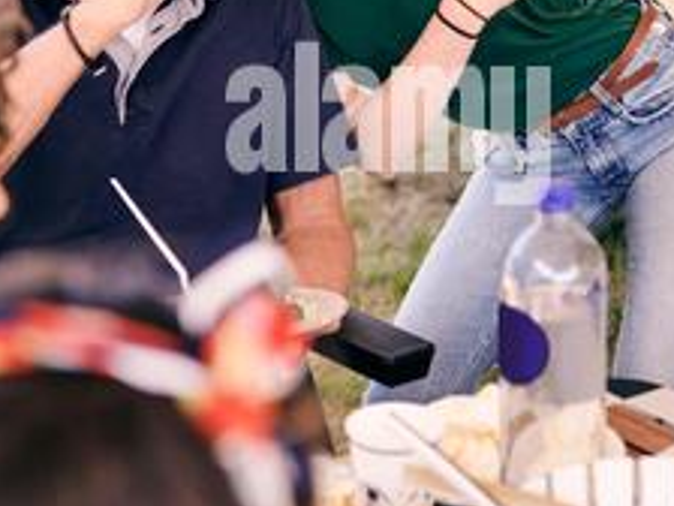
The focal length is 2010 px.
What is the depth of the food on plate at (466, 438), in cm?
195.3
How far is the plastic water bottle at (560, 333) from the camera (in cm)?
193.0
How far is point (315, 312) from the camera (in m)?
2.181
